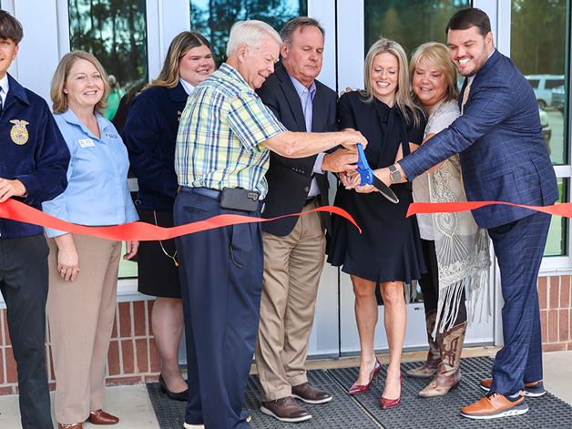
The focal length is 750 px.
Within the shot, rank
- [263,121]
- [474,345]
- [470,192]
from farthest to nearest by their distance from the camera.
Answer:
[474,345] > [470,192] > [263,121]

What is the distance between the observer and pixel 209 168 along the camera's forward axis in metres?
3.39

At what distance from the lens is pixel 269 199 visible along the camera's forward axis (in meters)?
3.84

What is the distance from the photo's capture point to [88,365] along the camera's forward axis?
3817 millimetres

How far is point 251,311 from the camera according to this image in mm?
3532

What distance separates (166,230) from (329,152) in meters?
0.97

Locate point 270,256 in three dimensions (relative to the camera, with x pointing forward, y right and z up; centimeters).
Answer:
(390, -8, -22)

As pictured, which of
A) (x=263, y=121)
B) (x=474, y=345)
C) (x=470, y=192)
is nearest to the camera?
(x=263, y=121)

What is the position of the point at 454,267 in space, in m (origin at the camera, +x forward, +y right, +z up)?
(4.07, 0.92, -0.29)

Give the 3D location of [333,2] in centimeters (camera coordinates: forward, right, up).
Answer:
(467, 30, 133)

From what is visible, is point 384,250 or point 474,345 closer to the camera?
point 384,250

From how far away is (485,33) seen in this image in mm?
3809

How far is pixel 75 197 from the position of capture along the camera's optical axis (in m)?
3.63

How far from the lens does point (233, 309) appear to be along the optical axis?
3.49 meters

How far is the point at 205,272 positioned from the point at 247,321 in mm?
316

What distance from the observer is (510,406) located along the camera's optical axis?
3885 mm

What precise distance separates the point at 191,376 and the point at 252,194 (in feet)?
3.23

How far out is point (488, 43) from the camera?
3843mm

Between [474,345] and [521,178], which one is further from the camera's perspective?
[474,345]

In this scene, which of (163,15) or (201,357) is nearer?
(201,357)

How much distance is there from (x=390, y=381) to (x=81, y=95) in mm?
2188

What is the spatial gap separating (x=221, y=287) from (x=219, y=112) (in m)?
0.79

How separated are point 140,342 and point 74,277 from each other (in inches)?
39.1
